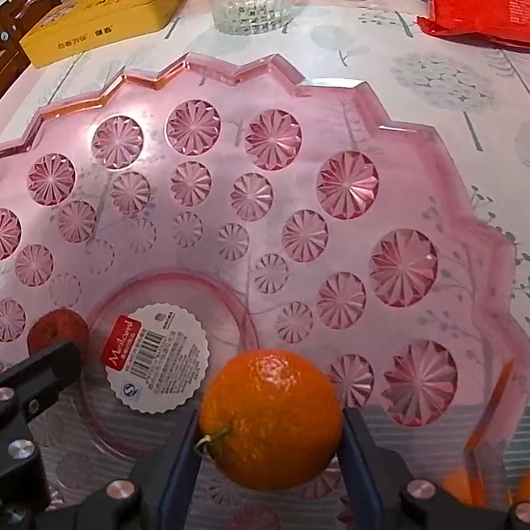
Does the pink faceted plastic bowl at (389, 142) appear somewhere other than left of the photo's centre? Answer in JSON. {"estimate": "yes"}
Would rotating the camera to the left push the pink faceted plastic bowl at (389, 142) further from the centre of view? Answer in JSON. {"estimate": "yes"}
